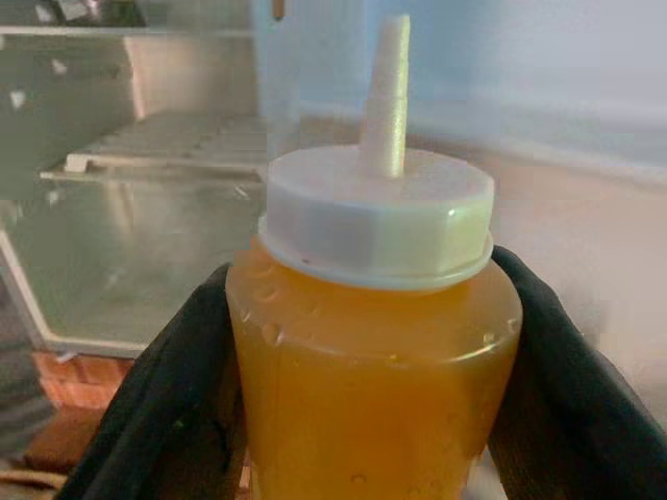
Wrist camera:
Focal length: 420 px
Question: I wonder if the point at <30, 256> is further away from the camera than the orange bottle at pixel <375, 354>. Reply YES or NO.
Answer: YES

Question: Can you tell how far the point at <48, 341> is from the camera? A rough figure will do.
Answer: around 62 centimetres

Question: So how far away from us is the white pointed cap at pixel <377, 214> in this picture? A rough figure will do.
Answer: around 5 centimetres

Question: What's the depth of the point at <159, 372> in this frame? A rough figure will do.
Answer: around 6 centimetres

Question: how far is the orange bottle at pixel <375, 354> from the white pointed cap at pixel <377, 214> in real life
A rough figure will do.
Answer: around 2 centimetres

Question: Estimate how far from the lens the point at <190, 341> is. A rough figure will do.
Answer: around 6 centimetres

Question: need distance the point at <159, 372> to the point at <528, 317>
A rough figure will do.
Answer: around 6 centimetres

